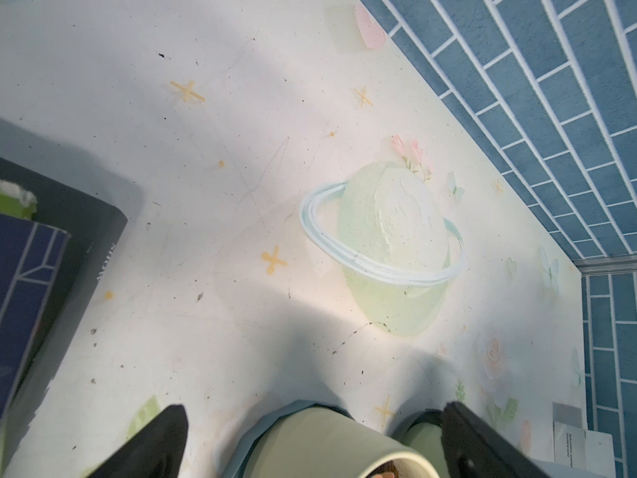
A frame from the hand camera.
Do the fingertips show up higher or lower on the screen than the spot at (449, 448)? Higher.
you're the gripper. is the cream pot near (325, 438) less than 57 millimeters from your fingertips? No.
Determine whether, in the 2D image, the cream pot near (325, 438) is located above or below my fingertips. Below.
